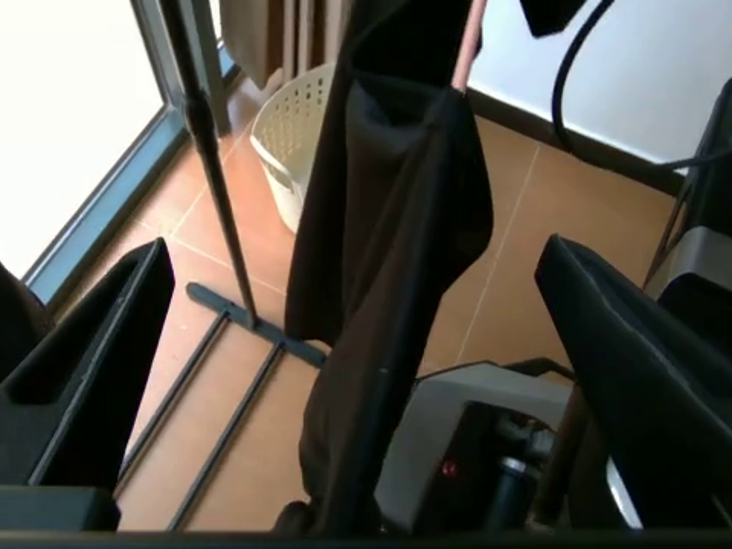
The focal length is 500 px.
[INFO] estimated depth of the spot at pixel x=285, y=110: 1.25m
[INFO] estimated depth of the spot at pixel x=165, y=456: 1.11m
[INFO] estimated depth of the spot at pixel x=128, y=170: 1.35m
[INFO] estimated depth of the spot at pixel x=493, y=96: 1.56m
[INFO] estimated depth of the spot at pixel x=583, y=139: 1.54m
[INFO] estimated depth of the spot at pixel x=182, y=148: 1.45m
